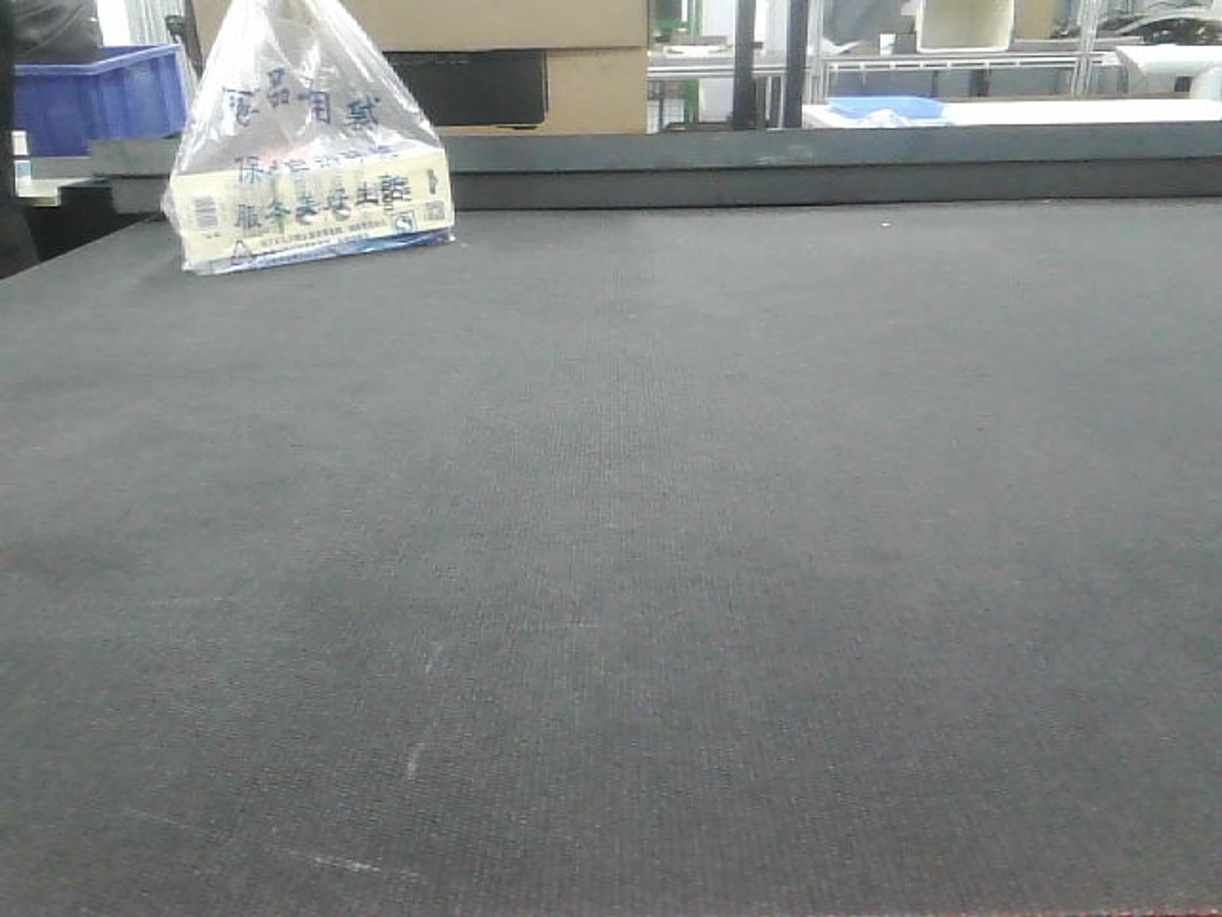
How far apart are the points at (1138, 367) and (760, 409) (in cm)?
23.4
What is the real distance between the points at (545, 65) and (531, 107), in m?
0.046
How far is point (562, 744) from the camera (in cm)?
27.2
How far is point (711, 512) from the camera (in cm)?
40.0
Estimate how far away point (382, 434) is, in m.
0.478
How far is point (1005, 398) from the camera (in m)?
0.519
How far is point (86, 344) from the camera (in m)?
0.639
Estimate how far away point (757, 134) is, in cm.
100.1
